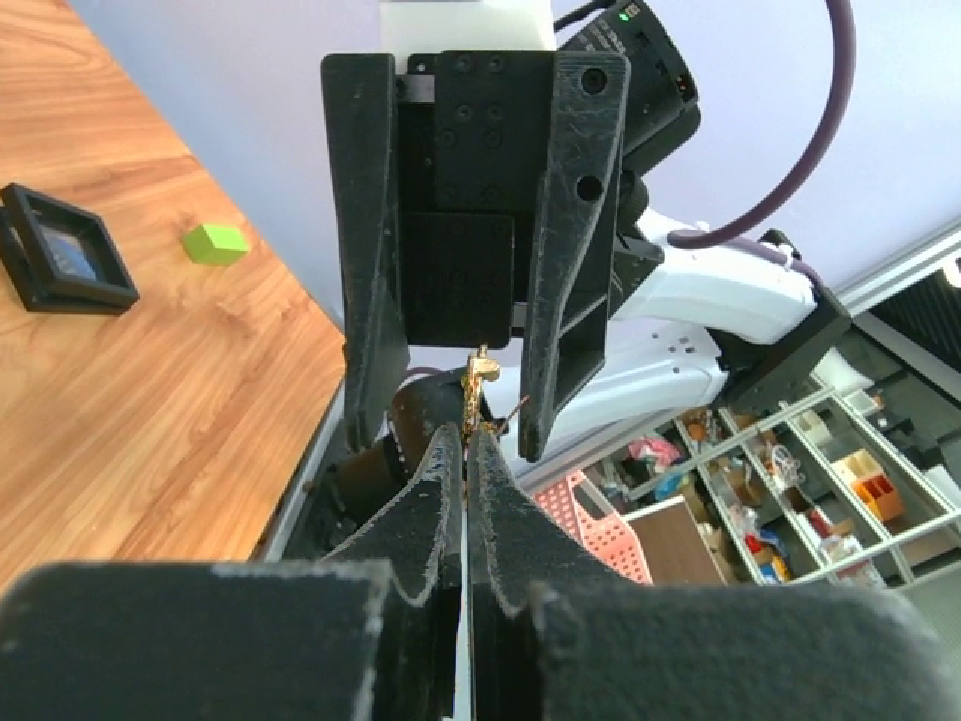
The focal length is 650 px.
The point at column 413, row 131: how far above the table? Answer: 25.6 cm
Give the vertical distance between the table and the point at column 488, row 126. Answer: 27.7 cm
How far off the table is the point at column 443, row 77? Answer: 27.4 cm
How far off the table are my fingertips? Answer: 23.8 cm
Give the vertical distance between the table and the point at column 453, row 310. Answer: 23.3 cm
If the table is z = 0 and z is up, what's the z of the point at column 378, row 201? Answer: 24.0 cm
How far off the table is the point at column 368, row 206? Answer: 23.6 cm
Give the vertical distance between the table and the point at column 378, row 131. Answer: 25.0 cm
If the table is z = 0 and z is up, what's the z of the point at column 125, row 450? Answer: 0.0 cm
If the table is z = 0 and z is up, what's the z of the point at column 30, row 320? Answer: 0.0 cm
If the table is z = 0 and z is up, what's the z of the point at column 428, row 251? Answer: 23.8 cm
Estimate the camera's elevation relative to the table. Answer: 28.7 cm
